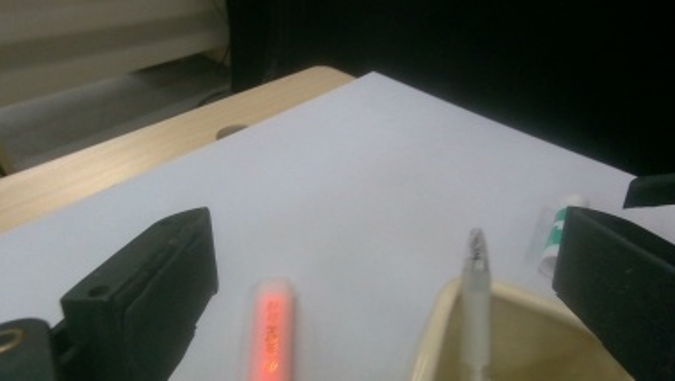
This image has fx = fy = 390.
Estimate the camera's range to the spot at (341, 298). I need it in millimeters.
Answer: 275 mm.
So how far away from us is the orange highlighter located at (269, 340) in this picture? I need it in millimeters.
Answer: 230 mm.
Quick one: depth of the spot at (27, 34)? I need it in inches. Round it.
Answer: 45 in.
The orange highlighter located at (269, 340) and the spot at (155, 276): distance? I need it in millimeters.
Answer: 180 mm.
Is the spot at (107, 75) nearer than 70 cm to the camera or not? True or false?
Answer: False.
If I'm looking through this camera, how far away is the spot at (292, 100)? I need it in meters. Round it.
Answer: 0.54 m.
